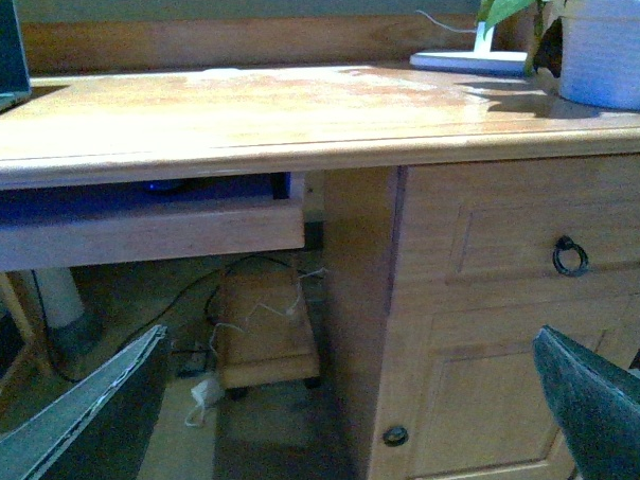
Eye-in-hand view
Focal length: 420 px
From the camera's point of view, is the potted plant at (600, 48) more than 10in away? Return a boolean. True
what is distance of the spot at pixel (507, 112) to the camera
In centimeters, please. 49.1
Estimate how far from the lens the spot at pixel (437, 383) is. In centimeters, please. 59.8
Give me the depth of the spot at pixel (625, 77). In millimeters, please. 485
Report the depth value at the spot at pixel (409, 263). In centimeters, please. 47.3
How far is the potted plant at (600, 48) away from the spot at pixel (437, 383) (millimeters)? 464
